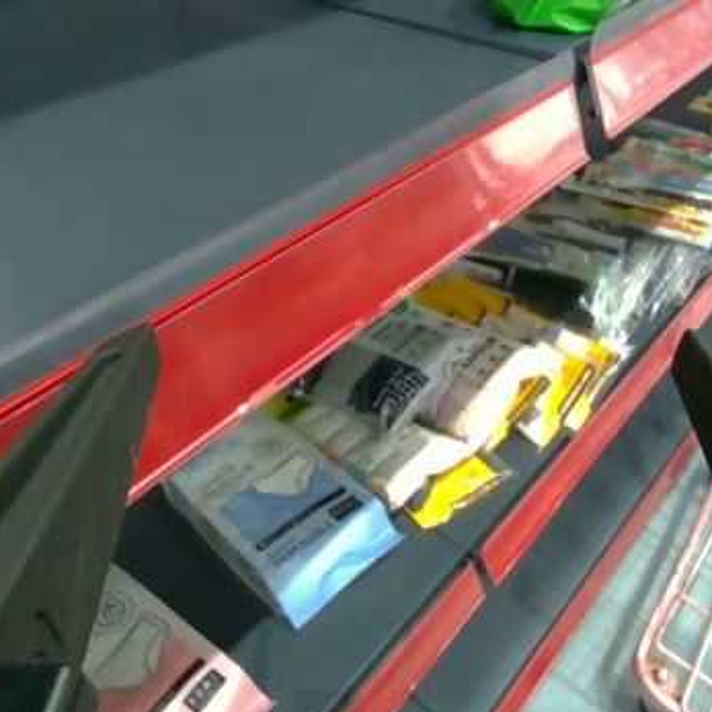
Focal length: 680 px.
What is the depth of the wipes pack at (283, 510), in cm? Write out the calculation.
Real span ≈ 12.0 cm
Endpoints: (228, 561), (334, 464)
Apparent span = √((334 - 228)² + (561 - 464)²) = 144 px
Distance from the camera = focal length · real span / apparent span = 680 · 12.0 / 144 = 56.7 cm
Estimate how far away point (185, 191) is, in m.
0.21
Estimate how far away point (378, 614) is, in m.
0.54
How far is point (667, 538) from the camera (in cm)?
109.3
